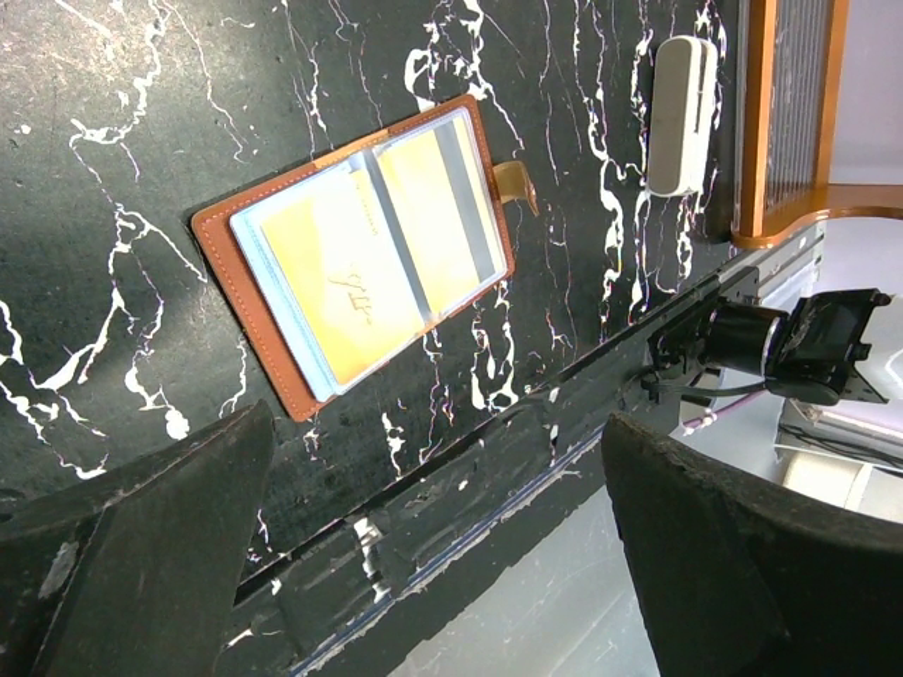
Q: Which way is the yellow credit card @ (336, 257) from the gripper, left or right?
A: left
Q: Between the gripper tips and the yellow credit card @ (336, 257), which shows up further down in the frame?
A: the gripper tips
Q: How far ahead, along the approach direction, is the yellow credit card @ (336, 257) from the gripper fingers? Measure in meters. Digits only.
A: 0.105
